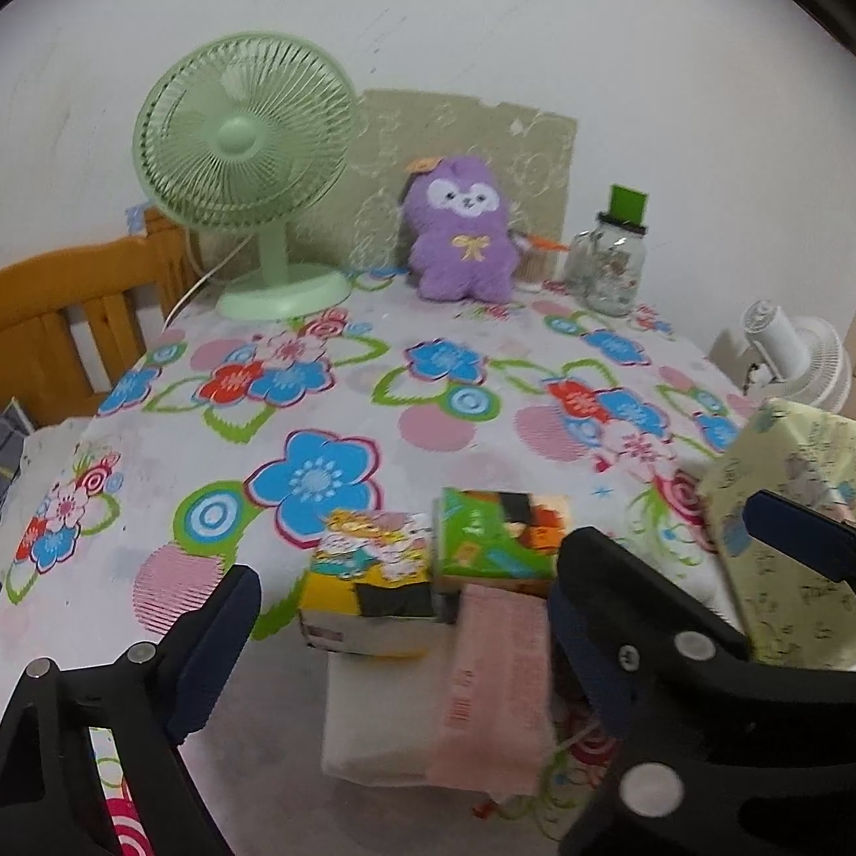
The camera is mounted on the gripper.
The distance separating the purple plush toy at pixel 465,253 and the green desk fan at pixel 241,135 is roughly 28.9 cm.
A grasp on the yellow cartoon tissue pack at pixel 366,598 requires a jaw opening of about 5.1 cm.
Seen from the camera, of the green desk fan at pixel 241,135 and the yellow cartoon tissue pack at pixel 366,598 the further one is the green desk fan.
